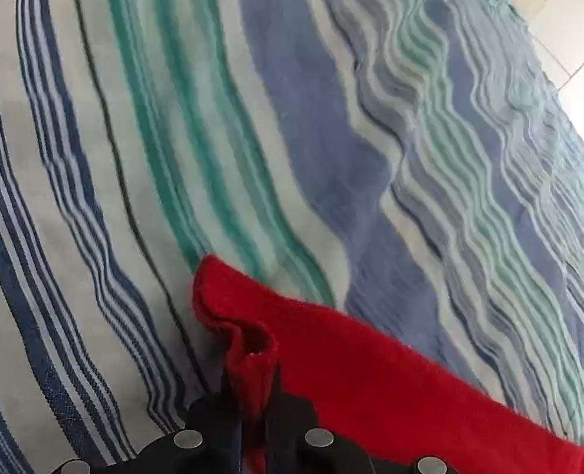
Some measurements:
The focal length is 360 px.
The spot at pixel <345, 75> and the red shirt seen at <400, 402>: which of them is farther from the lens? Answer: The spot at pixel <345, 75>
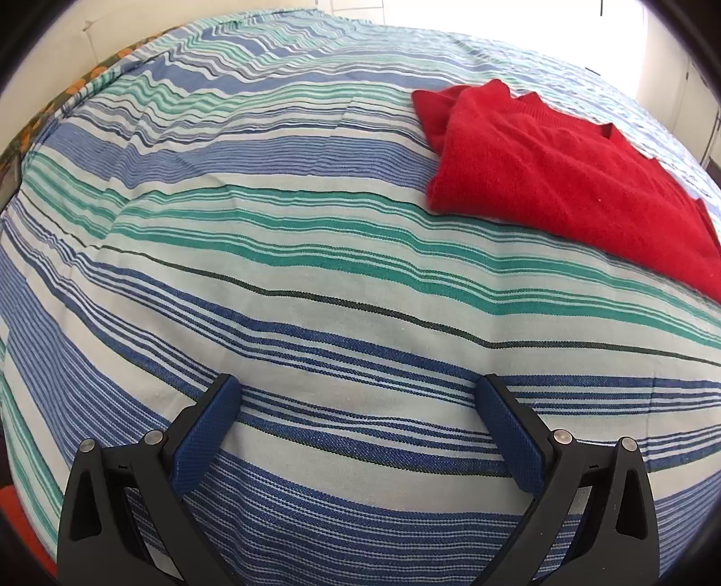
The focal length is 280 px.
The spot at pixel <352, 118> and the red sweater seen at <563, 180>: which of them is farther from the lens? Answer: The spot at pixel <352, 118>
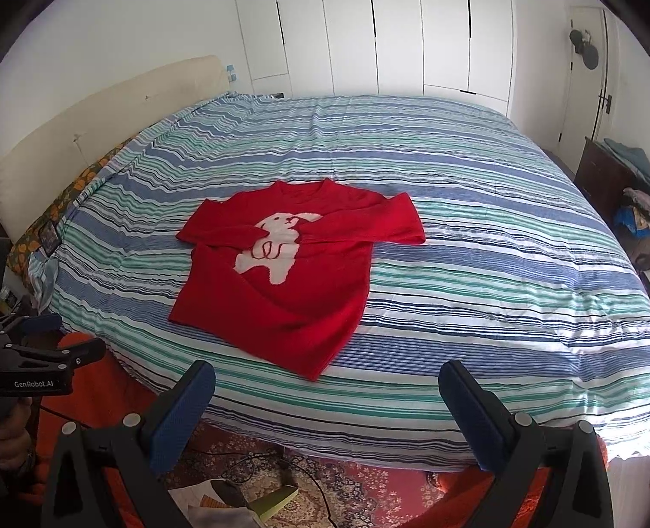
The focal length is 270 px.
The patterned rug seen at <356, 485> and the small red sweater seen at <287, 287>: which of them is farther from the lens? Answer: The patterned rug
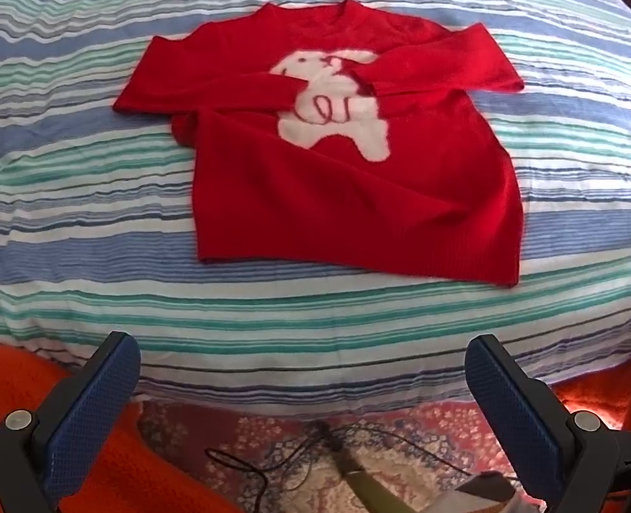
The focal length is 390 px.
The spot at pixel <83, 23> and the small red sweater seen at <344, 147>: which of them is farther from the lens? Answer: The spot at pixel <83, 23>
